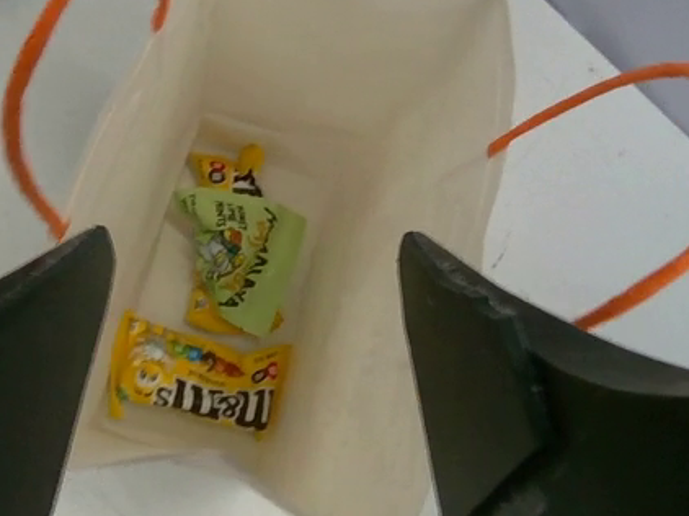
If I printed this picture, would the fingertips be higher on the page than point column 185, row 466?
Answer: yes
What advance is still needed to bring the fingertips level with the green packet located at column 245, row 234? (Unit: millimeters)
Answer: 156
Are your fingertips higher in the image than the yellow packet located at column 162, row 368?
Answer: yes
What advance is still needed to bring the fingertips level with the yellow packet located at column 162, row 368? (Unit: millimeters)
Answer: 77
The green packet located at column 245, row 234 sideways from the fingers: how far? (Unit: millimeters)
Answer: left 18
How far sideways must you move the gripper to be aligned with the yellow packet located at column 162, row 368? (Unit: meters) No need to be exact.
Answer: left 0.07
